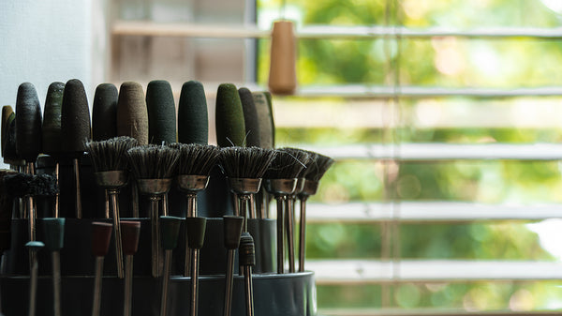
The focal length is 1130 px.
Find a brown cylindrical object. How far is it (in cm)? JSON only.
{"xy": [283, 59], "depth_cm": 62.6}
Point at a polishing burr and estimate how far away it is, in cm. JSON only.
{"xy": [75, 129], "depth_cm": 37.3}
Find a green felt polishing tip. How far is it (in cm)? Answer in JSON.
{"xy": [229, 117], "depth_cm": 39.2}
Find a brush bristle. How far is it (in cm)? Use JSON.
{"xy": [245, 161], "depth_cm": 37.0}
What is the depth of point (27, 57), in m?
0.450
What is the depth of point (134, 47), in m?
0.650
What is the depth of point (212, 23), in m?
0.670
